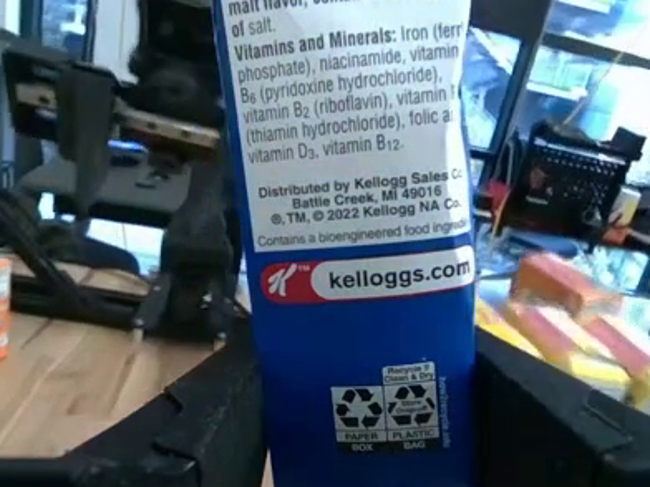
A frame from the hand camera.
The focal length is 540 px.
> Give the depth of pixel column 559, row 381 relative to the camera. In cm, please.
7.7 cm
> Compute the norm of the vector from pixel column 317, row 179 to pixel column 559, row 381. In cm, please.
4.6 cm
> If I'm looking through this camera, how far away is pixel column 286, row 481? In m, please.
0.091 m
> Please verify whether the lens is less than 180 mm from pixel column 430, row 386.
yes
